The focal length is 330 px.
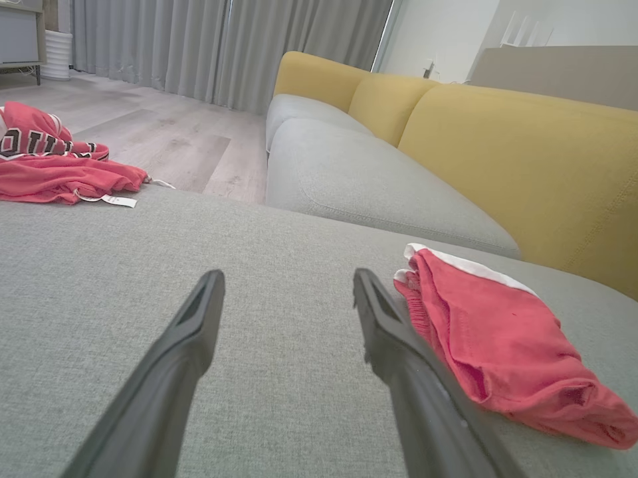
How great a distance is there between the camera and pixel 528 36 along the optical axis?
1.70 m

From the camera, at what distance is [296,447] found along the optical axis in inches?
6.83

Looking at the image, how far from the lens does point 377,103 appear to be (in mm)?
2119

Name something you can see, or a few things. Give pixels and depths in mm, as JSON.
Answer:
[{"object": "garment", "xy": [493, 338], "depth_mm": 255}]

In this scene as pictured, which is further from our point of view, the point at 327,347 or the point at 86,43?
the point at 86,43

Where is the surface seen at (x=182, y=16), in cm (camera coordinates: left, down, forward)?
(132.2, -216.7, 307.3)

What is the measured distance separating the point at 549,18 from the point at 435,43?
2.295ft

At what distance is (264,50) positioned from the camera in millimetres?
3312

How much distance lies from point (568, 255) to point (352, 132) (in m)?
0.96

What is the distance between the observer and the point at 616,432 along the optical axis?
0.731ft

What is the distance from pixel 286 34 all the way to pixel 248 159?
6.725 feet

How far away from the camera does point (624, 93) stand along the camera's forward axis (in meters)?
1.01

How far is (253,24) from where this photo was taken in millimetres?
3195

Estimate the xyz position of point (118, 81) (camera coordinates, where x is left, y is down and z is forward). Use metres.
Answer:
(2.047, -1.626, 3.163)

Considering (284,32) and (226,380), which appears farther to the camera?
(284,32)

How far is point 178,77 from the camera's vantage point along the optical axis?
3.30 meters

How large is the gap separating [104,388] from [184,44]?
3839 millimetres

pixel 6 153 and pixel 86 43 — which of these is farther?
pixel 86 43
